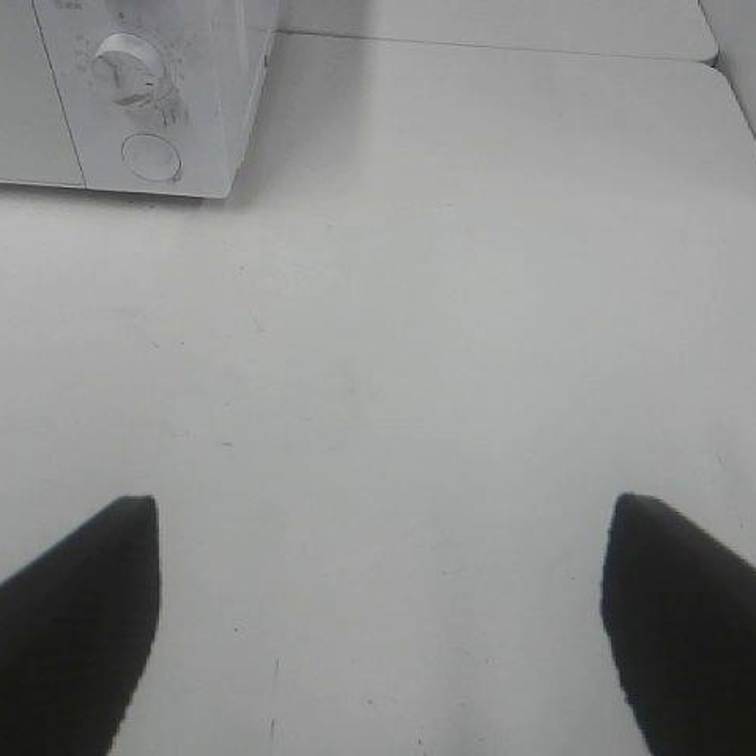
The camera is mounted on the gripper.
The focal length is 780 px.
Q: Does the round button located at (150, 156) lie left or right of the jaws?
[A] left
[B] right
A: [A] left
Q: In the direction the fingers point, how far is the knob located at (128, 63) ahead of the jaws?
[A] 683 mm
[B] 352 mm
[C] 181 mm
[D] 1325 mm
A: [B] 352 mm
Q: Need to align with the knob located at (128, 63): what's my horizontal and vertical correction?
[A] right by 130 mm, down by 63 mm
[B] left by 130 mm, down by 63 mm
[C] right by 130 mm, up by 63 mm
[D] left by 130 mm, up by 63 mm
A: [D] left by 130 mm, up by 63 mm
